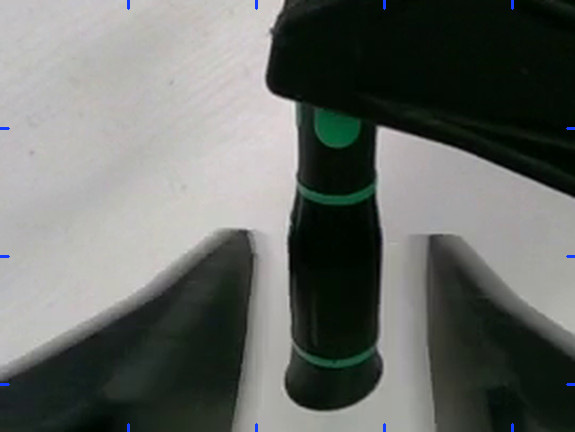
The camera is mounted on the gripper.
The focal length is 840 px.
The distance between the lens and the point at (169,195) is 28.3 cm.
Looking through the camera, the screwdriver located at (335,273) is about 13.4 cm away.
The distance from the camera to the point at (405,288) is 31.5 cm.
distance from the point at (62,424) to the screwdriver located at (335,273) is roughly 7.3 cm
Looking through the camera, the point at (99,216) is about 27.4 cm away.
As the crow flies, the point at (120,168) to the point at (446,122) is 18.5 cm.
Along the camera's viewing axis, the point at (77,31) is 27.5 cm out.
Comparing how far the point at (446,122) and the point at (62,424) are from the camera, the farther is the point at (446,122).
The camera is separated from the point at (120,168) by 27.7 cm.
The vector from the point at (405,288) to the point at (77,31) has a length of 14.9 cm.
